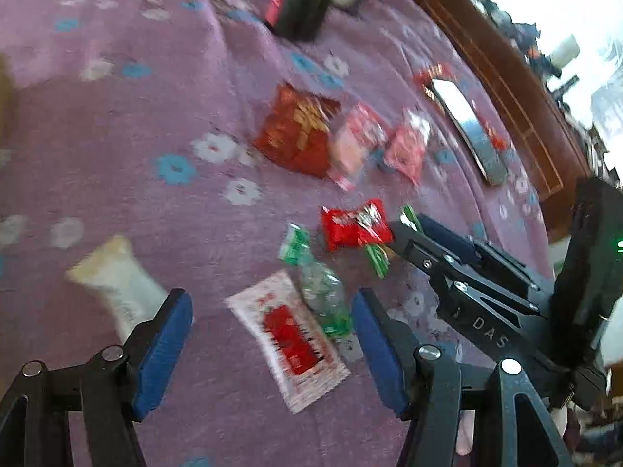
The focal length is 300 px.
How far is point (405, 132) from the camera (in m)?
0.251
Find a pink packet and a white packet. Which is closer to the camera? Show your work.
Pink packet: pixel (363, 131), depth ≈ 22.7 cm
White packet: pixel (276, 291), depth ≈ 16.7 cm
Comparison: 16.7 < 22.7
Answer: white packet
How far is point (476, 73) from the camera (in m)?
0.802
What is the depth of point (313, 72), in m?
0.256
